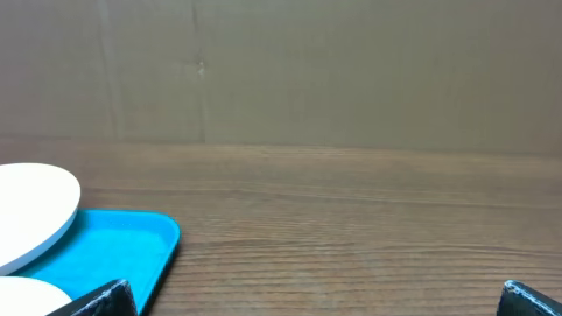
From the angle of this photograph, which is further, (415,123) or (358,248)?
(415,123)

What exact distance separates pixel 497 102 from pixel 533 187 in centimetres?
14.4

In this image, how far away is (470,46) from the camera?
1.759ft

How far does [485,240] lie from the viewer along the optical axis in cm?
39.7

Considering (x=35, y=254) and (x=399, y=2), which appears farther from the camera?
(x=399, y=2)

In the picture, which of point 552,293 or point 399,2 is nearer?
point 552,293

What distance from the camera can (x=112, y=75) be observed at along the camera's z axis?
61.8 centimetres

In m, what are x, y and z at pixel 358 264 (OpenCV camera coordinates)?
(0.078, 0.106, 0.370)

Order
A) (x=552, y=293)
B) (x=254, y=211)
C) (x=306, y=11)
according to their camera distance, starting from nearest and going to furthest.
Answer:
(x=552, y=293) < (x=254, y=211) < (x=306, y=11)

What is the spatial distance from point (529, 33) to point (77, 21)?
26.26 inches

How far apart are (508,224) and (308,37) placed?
36.9 cm

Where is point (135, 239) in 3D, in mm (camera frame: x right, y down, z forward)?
(-151, 86, 410)

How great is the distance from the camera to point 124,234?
0.42 meters

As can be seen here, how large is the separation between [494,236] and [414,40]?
299 millimetres

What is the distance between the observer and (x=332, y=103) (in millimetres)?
596

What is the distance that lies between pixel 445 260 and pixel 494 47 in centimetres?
34.7

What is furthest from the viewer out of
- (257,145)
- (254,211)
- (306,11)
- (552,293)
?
(257,145)

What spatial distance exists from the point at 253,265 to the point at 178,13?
0.39 meters

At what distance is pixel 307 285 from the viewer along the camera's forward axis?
345 millimetres

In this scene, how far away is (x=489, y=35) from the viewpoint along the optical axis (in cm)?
52.7

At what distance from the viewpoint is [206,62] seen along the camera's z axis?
23.33 inches

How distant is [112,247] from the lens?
0.40 metres

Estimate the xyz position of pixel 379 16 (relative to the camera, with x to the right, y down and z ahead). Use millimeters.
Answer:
(143, -203, 535)
